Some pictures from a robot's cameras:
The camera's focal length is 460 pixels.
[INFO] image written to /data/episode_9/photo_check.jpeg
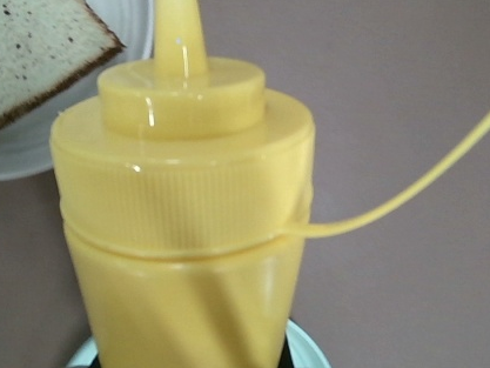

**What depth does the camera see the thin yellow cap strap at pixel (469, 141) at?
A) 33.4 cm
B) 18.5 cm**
A

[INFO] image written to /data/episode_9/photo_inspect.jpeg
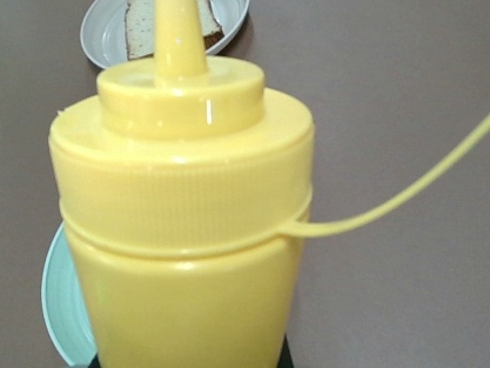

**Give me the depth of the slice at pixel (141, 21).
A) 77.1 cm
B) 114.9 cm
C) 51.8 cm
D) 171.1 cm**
C

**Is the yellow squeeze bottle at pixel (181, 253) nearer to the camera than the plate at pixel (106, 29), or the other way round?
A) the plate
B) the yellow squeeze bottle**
B

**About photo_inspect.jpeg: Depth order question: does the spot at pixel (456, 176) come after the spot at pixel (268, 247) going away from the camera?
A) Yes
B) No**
A

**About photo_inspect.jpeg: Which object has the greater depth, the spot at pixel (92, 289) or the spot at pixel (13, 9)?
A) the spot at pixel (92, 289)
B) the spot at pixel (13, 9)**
B

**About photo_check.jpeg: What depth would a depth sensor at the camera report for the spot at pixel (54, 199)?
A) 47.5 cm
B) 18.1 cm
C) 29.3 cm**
C

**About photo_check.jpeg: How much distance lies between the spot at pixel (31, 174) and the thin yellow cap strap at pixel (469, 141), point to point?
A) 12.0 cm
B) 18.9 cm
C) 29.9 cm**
C

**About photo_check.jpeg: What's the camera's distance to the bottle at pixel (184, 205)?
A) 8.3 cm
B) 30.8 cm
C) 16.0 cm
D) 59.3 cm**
A

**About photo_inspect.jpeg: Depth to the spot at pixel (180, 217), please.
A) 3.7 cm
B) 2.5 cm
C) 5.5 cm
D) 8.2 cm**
D

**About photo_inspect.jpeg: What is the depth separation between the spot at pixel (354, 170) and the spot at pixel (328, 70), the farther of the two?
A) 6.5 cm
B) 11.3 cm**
A

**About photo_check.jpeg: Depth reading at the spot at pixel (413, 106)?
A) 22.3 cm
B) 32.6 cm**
B

